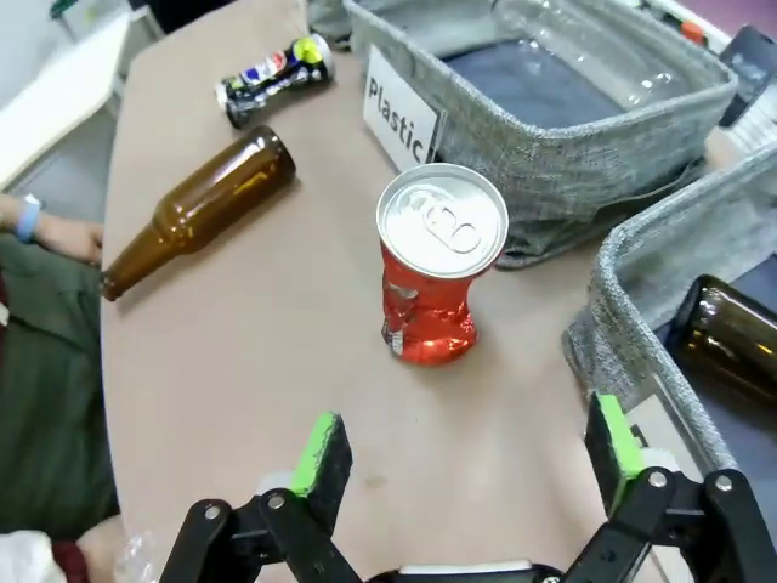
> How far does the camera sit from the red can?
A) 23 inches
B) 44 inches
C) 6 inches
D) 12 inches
C
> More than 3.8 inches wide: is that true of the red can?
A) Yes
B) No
B
